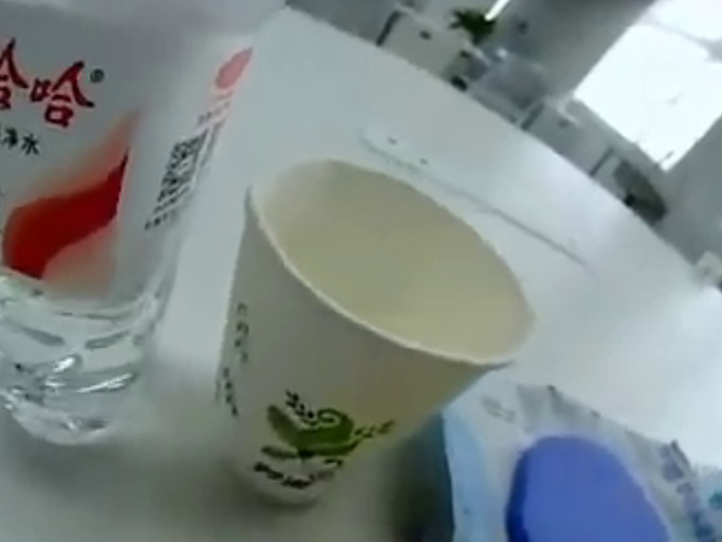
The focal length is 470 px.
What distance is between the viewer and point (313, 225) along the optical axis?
123 mm

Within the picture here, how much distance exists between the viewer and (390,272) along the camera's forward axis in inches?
5.32

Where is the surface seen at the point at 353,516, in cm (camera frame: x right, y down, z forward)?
(-0.4, 7.6, 13.3)

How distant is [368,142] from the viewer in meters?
0.390

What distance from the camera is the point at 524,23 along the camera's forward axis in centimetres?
472.0

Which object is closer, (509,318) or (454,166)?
(509,318)

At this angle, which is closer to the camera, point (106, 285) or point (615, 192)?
point (106, 285)

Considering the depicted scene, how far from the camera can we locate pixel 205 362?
0.153m

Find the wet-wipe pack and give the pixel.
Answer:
(566, 514)

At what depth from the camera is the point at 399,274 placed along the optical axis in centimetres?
13.5

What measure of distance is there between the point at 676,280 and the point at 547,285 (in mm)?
609

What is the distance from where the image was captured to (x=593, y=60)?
361.2 cm

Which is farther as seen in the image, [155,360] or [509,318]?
[155,360]

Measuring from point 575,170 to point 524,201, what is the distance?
575 mm

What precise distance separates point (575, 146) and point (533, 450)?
10.780 ft

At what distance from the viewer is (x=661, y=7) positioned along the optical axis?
10.052ft

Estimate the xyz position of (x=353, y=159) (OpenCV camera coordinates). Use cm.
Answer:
(-0.7, -8.3, 34.4)

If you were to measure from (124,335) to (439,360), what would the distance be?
67 millimetres
